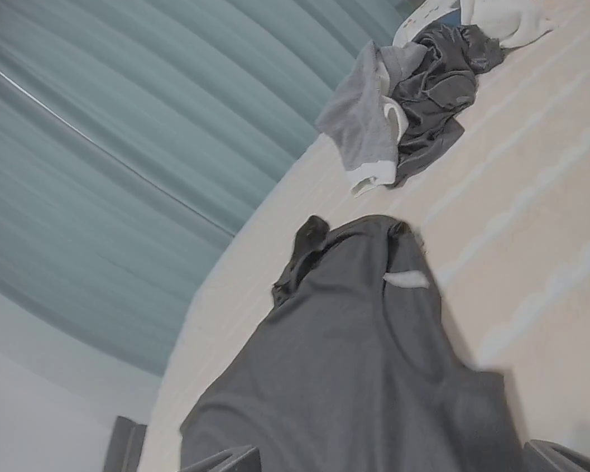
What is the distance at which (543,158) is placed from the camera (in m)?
0.185

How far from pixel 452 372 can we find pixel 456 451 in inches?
1.89

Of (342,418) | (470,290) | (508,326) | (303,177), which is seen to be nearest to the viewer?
(508,326)

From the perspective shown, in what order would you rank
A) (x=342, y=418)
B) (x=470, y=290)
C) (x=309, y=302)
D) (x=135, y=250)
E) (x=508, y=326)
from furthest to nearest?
(x=135, y=250), (x=309, y=302), (x=342, y=418), (x=470, y=290), (x=508, y=326)

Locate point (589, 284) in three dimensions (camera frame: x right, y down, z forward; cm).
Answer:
(15.6, 1.8, 10.3)

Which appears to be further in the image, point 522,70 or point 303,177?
point 303,177

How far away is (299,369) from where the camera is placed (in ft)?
0.966

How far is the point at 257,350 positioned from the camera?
41.2cm

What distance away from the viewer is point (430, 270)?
22.2cm

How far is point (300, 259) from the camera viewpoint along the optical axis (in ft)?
1.283

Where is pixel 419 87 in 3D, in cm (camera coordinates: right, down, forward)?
(16.3, -22.2, 38.0)

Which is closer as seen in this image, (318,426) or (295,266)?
(318,426)

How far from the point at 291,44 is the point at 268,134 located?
0.484m

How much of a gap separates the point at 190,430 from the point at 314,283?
0.414 metres

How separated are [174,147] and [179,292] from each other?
0.990 meters

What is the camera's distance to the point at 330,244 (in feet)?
1.261

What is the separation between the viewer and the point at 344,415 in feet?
0.656

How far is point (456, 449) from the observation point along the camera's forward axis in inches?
4.38

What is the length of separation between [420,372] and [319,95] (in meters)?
1.618

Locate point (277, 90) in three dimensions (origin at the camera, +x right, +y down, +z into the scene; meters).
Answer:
(-0.119, -0.764, 1.537)

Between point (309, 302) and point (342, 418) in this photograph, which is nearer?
point (342, 418)

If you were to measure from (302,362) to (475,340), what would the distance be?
0.196 metres

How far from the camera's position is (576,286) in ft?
0.357
